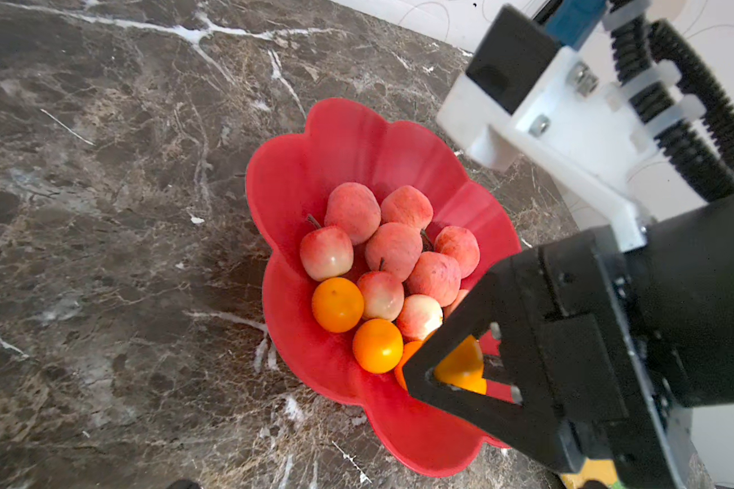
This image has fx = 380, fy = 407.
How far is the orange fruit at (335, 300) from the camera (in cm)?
22.1
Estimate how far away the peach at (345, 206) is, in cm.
25.6
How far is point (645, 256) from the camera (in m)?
0.11
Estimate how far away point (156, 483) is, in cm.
17.3
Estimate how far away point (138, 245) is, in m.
0.21
